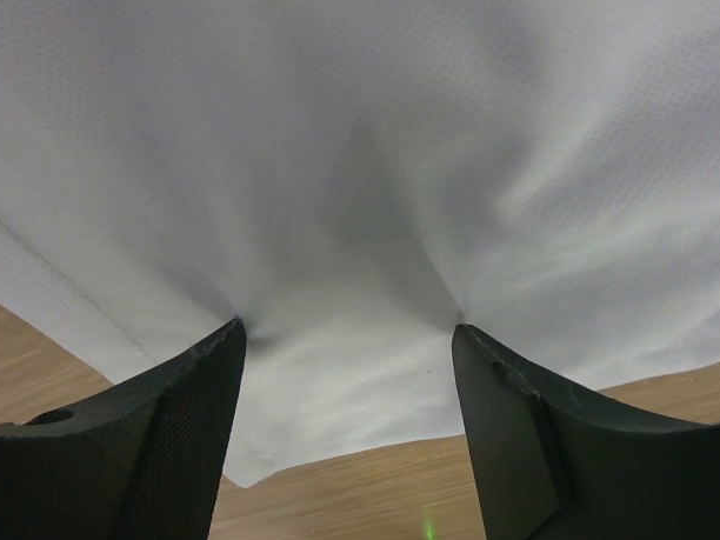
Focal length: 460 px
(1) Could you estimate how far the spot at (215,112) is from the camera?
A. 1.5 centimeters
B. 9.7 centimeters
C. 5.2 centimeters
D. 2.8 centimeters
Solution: B
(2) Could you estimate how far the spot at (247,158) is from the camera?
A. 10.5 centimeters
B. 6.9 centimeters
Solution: A
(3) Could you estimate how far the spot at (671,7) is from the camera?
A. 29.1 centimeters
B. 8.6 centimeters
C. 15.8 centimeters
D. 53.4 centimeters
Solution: B
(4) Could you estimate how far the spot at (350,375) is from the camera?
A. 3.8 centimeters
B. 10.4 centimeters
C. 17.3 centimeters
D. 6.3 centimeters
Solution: C
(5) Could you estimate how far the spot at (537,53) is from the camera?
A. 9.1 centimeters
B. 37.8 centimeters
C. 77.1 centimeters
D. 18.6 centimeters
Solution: A
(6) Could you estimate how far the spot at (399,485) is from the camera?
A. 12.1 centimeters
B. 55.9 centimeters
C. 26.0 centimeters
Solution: C
